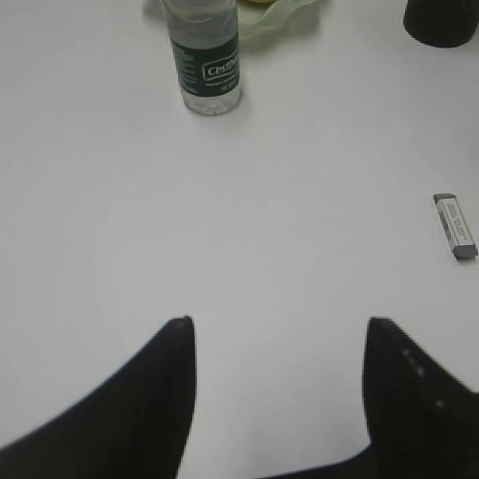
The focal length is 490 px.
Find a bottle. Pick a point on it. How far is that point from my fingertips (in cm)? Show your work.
Where the fingertips would meet: pixel (278, 366), depth ≈ 12.0 cm
Bottle: pixel (206, 55), depth ≈ 40.7 cm
Forward = object depth - fingertip depth = 40.7 - 12.0 = 28.7 cm
Right of the fingertips ≈ -5.4 cm
Down from the fingertips ≈ -17.3 cm
Distance = sqrt(forward^2 + right^2 + down^2) = sqrt(28.7^2 + (-5.4)^2 + (-17.3)^2) = 33.9 cm
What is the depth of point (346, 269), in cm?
37.9
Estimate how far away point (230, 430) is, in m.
0.316
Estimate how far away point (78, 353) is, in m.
0.341
